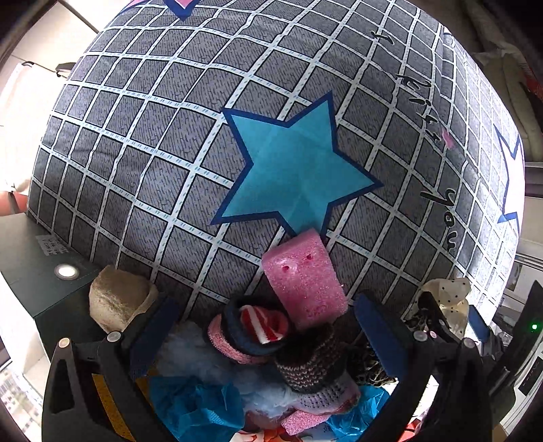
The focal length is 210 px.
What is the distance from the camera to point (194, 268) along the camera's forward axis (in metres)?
0.159

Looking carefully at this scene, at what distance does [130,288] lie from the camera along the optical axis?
12.9cm

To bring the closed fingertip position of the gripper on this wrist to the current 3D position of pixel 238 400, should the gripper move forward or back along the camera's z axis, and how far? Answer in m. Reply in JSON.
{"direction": "back", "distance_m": 0.025}

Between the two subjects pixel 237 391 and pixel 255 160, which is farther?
pixel 255 160

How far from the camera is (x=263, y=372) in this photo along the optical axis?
0.442 feet

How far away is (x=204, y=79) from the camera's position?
0.132 m

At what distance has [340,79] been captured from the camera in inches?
5.29

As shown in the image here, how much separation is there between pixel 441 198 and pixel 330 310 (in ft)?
0.517

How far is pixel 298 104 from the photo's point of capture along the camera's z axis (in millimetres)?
140

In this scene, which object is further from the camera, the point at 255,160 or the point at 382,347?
the point at 255,160

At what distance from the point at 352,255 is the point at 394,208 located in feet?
0.182

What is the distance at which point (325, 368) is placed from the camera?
11.4 cm

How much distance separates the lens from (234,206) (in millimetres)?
152

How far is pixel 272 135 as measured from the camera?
143 millimetres

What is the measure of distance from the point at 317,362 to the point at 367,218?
11.5 centimetres

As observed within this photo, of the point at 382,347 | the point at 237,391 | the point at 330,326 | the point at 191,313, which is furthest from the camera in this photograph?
the point at 191,313

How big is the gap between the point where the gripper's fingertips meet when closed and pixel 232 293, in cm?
4.4

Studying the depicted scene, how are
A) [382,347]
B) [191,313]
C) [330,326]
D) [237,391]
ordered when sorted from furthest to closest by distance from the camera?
[191,313]
[330,326]
[237,391]
[382,347]

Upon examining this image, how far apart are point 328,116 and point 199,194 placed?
0.118 metres

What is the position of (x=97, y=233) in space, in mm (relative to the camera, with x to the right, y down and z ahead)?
(-161, 1, 152)

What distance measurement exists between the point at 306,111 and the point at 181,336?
197 mm

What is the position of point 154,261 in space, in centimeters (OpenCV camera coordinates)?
(-9.3, 2.4, 15.6)

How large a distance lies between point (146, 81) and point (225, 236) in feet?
0.539

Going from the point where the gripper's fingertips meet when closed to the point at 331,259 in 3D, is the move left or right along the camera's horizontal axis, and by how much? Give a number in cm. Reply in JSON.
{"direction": "right", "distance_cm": 5.2}

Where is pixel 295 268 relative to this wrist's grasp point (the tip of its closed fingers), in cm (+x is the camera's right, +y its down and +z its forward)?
(1.9, -1.1, 0.4)

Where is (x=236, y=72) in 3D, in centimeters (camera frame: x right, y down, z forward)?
(-2.4, -12.9, 13.1)
